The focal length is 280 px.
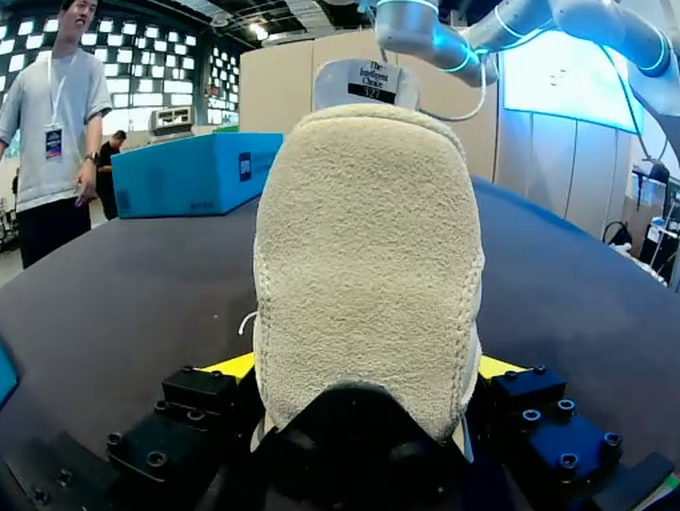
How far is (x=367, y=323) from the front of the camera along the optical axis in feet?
0.23

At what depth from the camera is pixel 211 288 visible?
231 mm

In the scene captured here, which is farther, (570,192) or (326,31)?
(326,31)

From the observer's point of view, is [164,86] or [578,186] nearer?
[578,186]

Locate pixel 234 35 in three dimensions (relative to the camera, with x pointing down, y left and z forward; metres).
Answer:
(-5.152, 2.680, 4.839)

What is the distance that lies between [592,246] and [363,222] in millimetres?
433

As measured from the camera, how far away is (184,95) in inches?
190.52

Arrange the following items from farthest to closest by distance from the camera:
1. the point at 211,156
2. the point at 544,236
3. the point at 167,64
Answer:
the point at 167,64
the point at 211,156
the point at 544,236

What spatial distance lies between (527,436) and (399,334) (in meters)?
0.05

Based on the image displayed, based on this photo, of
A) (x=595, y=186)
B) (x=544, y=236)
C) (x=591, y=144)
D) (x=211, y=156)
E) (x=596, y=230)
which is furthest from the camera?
(x=596, y=230)

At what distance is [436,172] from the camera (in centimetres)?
6.9

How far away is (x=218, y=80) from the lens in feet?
17.39

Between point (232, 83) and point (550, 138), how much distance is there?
6.63 meters

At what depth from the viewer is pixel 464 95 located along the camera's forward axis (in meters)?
1.77

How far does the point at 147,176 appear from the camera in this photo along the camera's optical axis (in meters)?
0.44

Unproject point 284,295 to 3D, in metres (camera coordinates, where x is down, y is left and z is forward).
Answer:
(0.011, 0.015, 0.075)

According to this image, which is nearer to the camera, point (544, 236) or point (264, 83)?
point (544, 236)

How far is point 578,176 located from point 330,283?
8.908 feet

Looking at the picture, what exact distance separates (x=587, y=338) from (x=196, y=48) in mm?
7465

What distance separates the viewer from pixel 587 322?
0.16 meters

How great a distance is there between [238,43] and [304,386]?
25.969 ft

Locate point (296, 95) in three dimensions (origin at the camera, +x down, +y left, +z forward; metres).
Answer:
(-1.476, 0.432, 2.302)

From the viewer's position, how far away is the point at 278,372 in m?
0.07
